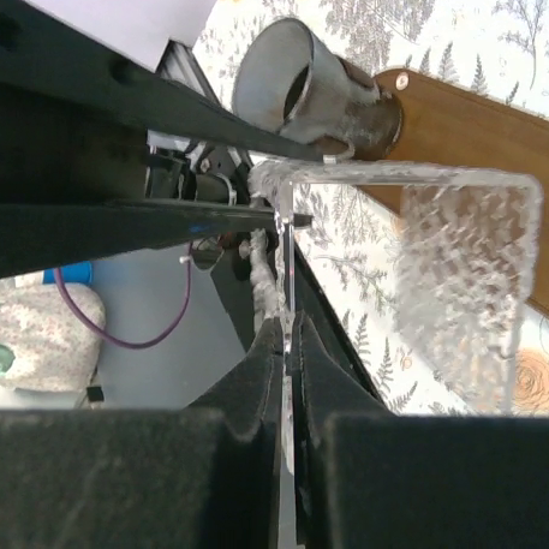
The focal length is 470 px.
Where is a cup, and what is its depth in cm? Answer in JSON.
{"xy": [311, 79], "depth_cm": 28.5}
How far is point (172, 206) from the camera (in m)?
0.162
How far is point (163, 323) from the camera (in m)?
0.674
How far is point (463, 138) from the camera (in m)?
0.328
